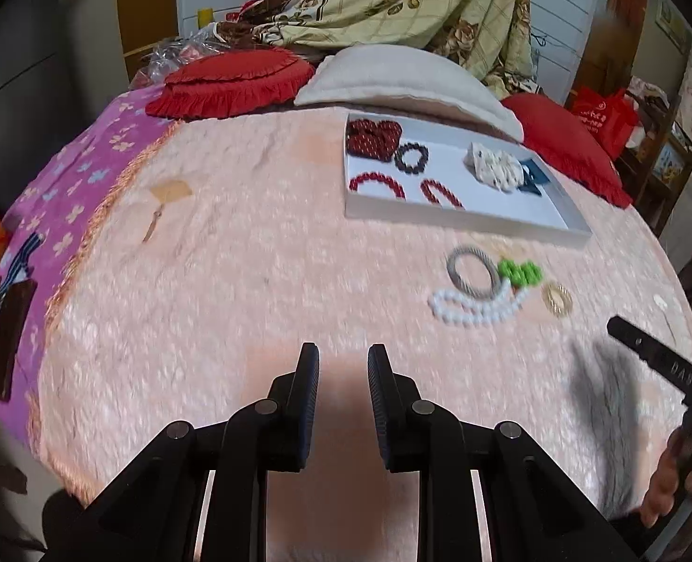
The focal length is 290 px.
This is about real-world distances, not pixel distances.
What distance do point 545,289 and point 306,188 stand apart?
28.3 centimetres

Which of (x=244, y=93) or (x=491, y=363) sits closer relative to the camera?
(x=491, y=363)

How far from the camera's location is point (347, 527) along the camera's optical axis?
13.0 cm

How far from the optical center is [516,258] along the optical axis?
0.912 ft

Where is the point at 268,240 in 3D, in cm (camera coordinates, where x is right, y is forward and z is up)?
(-7.1, 25.8, 3.7)

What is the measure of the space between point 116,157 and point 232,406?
1.583 ft

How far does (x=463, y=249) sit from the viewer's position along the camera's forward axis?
27.4 cm

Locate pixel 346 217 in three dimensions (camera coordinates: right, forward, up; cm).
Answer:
(0.0, 28.4, 6.3)

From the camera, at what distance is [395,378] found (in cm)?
9.4

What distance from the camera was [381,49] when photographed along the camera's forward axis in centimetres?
44.5

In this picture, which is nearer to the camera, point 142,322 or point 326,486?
point 326,486

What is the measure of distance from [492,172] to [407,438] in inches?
14.55

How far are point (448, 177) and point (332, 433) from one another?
1.072 ft

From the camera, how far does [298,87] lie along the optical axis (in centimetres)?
43.7

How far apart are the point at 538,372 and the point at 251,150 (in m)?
0.418

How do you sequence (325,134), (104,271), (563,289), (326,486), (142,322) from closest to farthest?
(326,486) < (142,322) < (104,271) < (563,289) < (325,134)

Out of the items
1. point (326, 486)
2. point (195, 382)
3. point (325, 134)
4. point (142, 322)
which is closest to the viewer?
point (326, 486)

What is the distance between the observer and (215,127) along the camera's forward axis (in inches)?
15.51

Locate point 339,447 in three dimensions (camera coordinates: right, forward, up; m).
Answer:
(-0.004, 0.163, -0.106)

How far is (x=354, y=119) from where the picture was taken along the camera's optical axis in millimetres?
379

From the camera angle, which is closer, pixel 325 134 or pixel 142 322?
pixel 142 322

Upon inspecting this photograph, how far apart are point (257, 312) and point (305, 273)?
5.2 centimetres

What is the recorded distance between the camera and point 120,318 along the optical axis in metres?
0.194
